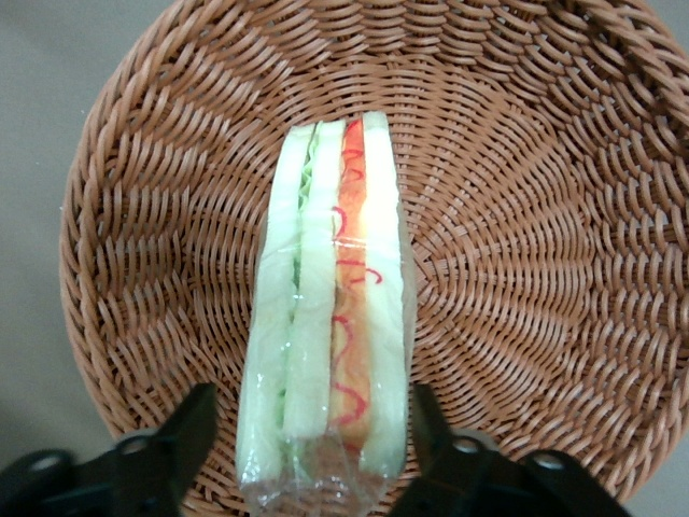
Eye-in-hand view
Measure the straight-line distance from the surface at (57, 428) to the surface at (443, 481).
About 24.9 centimetres
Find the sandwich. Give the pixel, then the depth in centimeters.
(328, 312), 13.3 centimetres
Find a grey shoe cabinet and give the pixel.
Grey shoe cabinet not found
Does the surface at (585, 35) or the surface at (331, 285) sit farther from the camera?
The surface at (585, 35)
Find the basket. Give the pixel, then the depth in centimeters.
(517, 270), 21.9 centimetres
